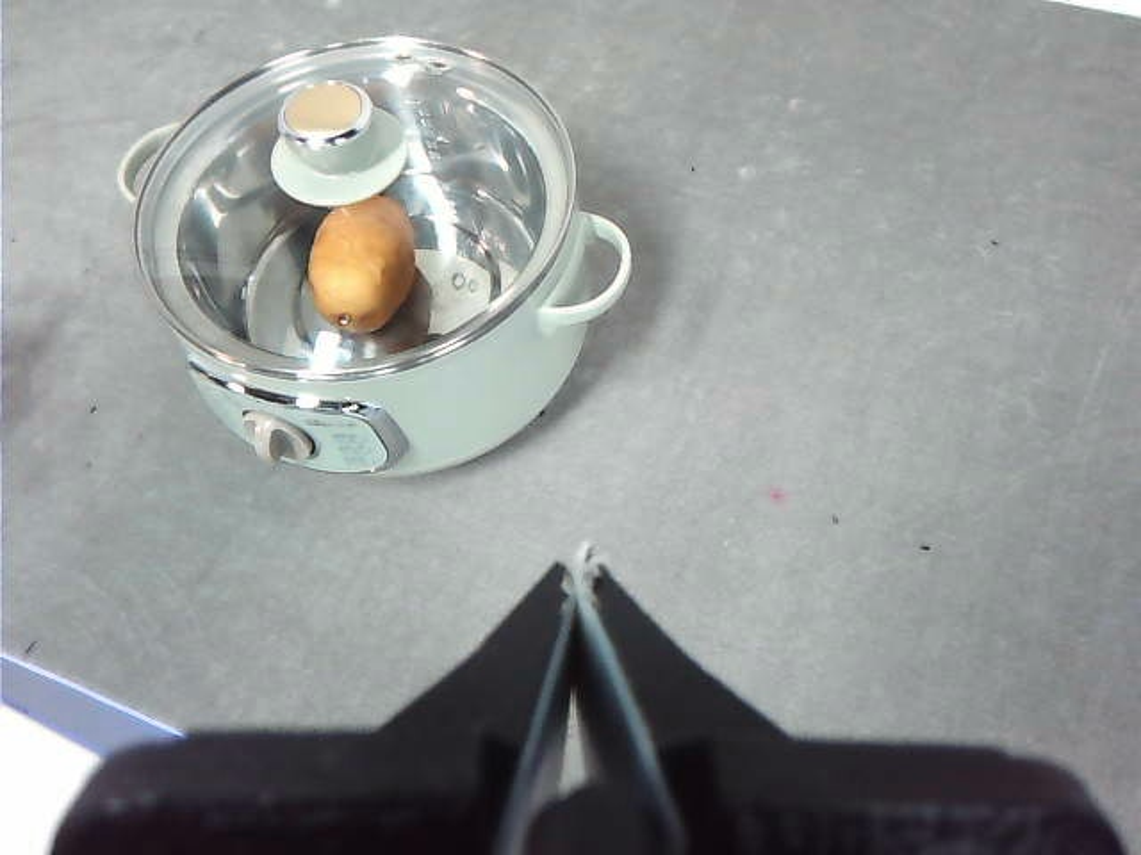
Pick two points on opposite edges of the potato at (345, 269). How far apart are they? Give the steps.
Actual span ≈ 6.4 cm
Edges: (307, 277), (416, 256)
Span in the image = sqrt((416 - 307)^2 + (277 - 256)^2) = 111 px
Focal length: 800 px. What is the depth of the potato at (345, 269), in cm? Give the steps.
Depth = focal length * actual span / span in the image = 800 * 6.4 / 111 = 46.1 cm
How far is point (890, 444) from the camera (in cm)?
51.0
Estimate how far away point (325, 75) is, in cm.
46.0
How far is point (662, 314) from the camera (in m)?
0.560
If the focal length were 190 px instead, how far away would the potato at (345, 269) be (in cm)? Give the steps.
Depth = focal length * actual span / span in the image = 190 * 6.4 / 111 = 11.0 cm
